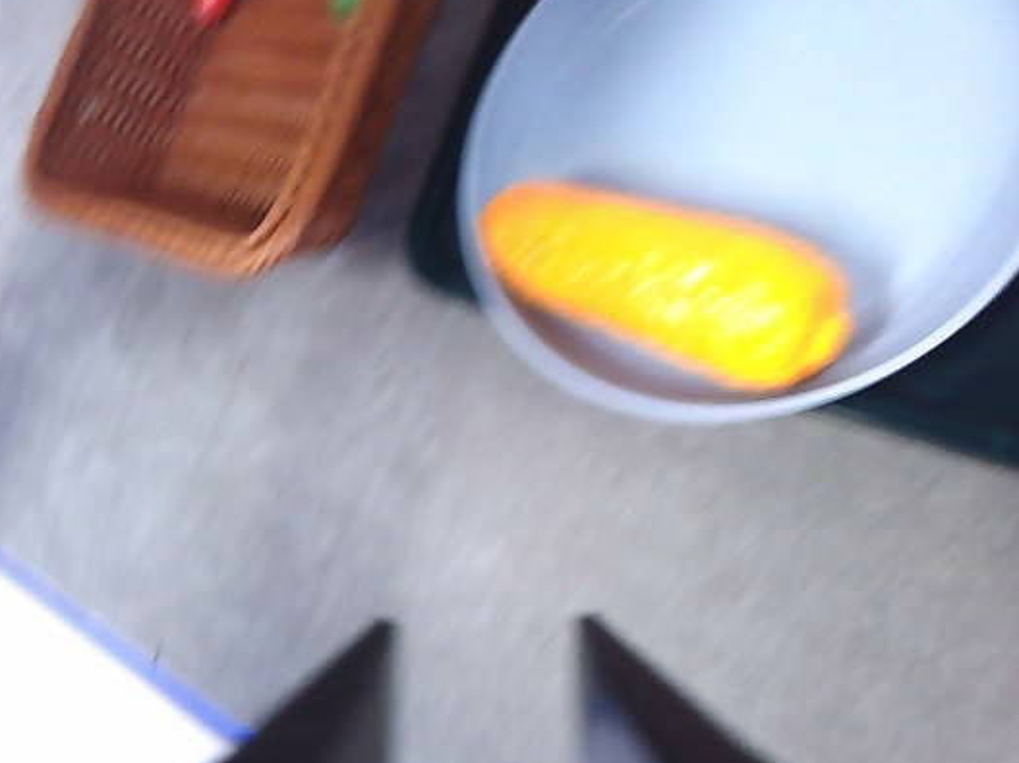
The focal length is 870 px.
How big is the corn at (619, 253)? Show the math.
Physical size ≈ 13.0 cm
Endpoints: (492, 201), (841, 345)
Apparent size = sqrt((841 - 492)^2 + (345 - 201)^2) = 378 px
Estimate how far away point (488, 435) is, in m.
0.343
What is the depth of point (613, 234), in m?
0.281
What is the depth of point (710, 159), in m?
0.317
